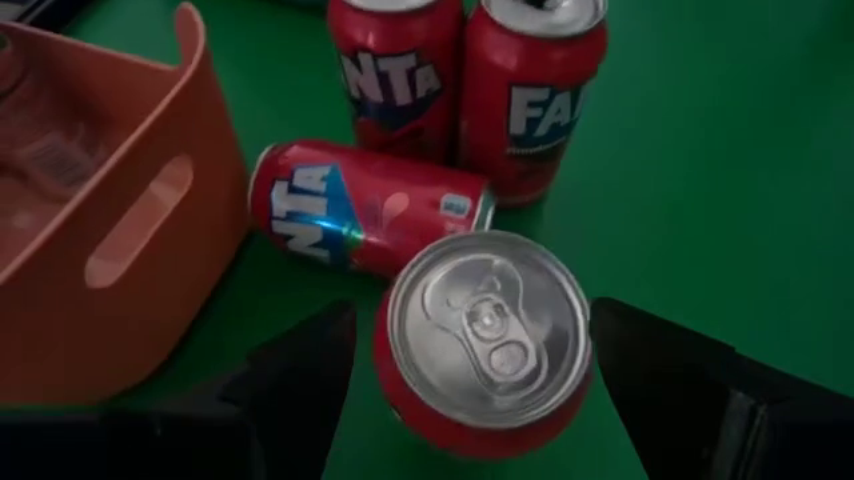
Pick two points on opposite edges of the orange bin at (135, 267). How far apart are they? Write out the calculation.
Actual size ≈ 17.6 cm
Edges: (124, 55), (124, 388)
Apparent size = 388 − 55 = 333 px
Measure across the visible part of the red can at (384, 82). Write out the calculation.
Actual size ≈ 5.6 cm
Edges: (344, 82), (457, 82)
Apparent size = 457 − 344 = 113 px
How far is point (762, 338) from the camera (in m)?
0.235
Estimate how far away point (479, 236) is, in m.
0.129
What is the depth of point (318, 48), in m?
0.353
